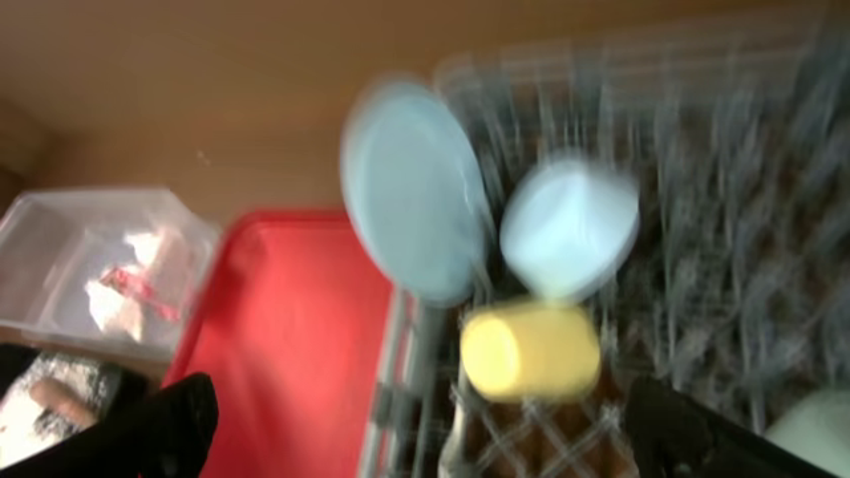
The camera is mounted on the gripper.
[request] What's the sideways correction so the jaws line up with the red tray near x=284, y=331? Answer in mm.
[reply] Maybe 160mm to the left.
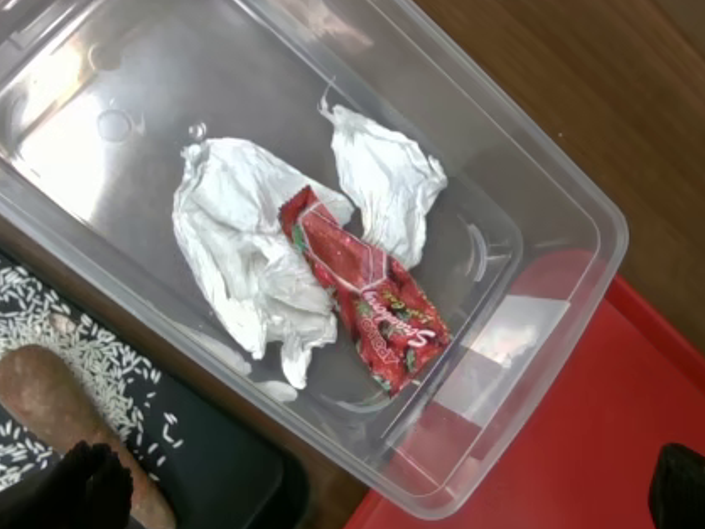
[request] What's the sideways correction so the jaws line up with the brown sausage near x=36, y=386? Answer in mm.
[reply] Maybe 172mm to the left.
